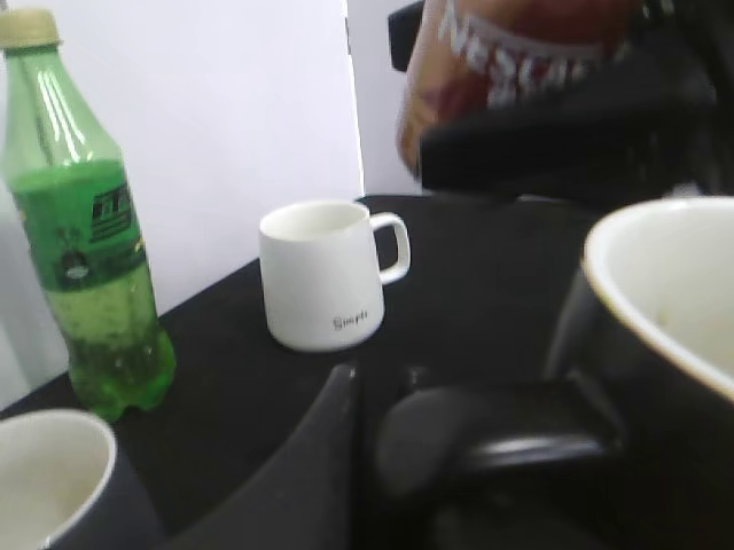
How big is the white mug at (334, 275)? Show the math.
Actual size ≈ 12.2 cm
Endpoints: (334, 199), (334, 350)
Size in pixels = 350 - 199 = 151 px
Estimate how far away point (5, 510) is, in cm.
22.8
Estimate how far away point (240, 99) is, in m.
0.558
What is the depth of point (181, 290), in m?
0.514
